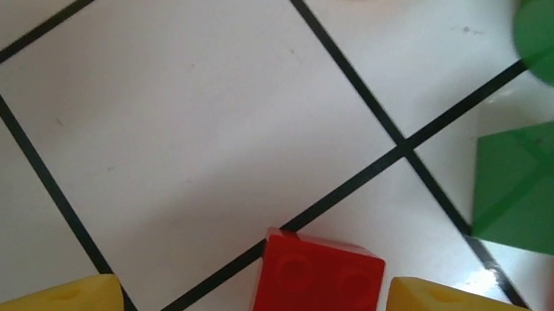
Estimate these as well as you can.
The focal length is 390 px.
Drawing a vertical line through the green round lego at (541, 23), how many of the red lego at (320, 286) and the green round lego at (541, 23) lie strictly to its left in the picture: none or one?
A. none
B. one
B. one

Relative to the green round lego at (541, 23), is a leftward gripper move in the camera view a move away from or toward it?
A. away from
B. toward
A. away from

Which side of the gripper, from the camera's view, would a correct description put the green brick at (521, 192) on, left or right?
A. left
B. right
B. right

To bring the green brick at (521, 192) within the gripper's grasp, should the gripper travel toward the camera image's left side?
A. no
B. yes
A. no

